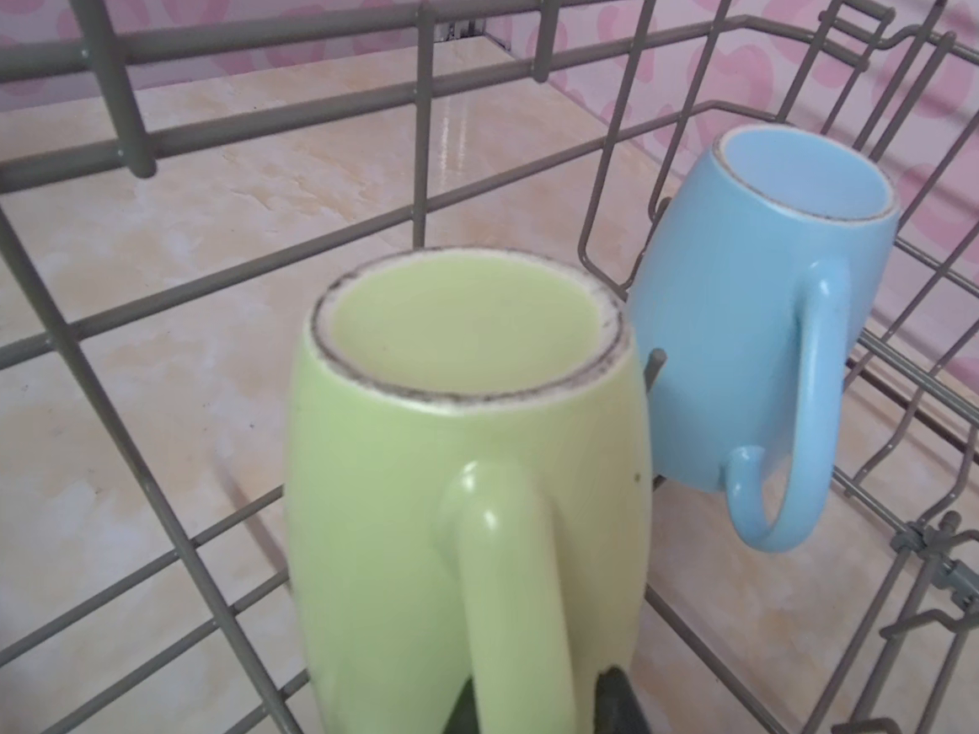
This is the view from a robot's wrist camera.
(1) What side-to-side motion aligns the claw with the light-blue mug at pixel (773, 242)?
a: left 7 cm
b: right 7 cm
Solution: b
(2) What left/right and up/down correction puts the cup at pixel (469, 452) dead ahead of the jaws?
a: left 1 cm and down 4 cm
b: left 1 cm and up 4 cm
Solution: b
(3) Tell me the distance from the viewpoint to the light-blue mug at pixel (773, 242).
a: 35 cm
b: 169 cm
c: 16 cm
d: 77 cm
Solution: c
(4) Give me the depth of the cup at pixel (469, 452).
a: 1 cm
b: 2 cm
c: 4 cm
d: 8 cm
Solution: d
